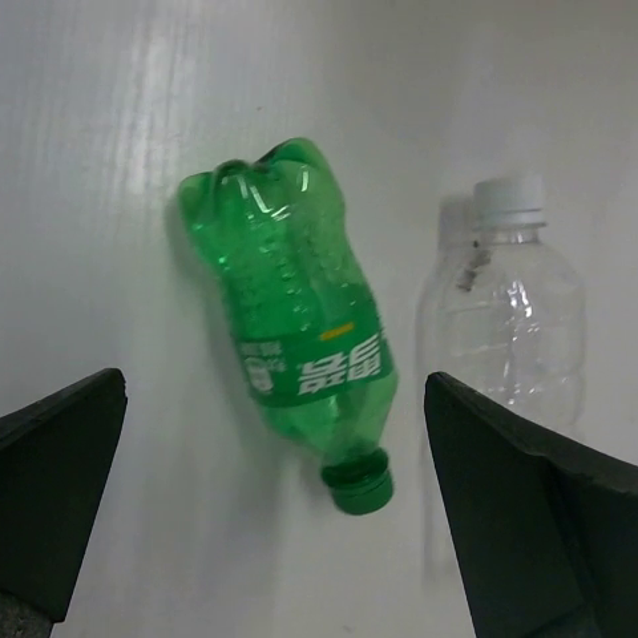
(1) Find the true width of the green bottle near (x=263, y=219). Answer in a sentence.
Solution: The real width of the green bottle near (x=263, y=219) is roughly 5.5 centimetres.
(2) Checking: how far is the white-capped bottle near (x=500, y=326) from my camera right now? Answer in a sentence.
Solution: From the lens, the white-capped bottle near (x=500, y=326) is about 26.2 centimetres away.
(3) Depth reading at the green bottle near (x=263, y=219)? Answer in a sentence.
Solution: The green bottle near (x=263, y=219) appears at a camera distance of 18.3 centimetres.
